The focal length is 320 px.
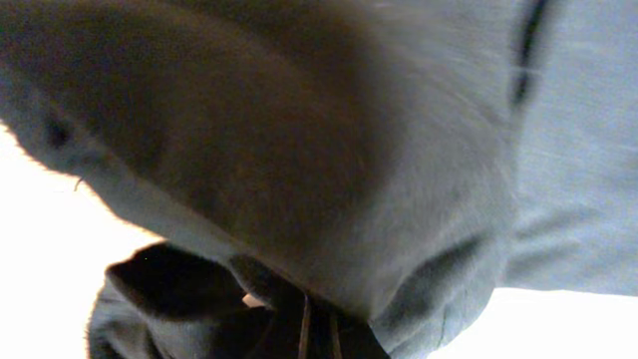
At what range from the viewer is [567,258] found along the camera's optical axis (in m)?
0.242

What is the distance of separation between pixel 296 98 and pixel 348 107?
0.090 feet

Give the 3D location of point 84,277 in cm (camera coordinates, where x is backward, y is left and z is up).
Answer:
(-26.4, 19.4, -8.0)

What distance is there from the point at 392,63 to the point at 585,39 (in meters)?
0.102

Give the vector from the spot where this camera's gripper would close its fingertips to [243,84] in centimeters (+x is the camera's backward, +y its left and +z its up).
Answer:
(-7.8, 4.0, 8.5)

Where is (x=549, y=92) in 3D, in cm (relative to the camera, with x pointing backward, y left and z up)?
(-18.3, -13.1, 5.0)

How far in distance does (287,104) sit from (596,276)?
27.6cm

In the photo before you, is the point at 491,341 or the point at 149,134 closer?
the point at 149,134

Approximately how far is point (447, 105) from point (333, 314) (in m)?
0.145

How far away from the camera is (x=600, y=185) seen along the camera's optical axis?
210mm

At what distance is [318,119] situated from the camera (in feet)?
0.547

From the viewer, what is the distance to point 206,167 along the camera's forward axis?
0.170 metres

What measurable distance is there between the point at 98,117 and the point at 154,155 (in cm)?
3.9

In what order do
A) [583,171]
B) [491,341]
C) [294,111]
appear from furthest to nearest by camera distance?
[491,341], [583,171], [294,111]

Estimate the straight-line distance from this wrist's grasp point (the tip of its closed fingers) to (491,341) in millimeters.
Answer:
292

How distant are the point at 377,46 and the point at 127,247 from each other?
0.229 meters

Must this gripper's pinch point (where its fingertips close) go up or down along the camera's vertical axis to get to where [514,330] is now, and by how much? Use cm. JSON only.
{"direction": "down", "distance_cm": 10.5}

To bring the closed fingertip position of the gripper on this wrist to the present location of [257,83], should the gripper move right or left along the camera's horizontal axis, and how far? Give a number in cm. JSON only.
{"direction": "left", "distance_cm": 3.2}

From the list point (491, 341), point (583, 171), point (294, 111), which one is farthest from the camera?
point (491, 341)

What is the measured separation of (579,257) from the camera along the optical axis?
24.1 cm

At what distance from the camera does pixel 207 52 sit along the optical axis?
175 mm

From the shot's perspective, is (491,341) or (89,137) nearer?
(89,137)

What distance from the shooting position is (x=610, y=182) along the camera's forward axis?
208 millimetres

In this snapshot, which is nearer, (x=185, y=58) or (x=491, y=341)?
(x=185, y=58)

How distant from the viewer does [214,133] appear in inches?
6.82

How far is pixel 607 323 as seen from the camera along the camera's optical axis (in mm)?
291

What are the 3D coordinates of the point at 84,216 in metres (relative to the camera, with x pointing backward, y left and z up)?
(-0.234, 0.172, -0.027)
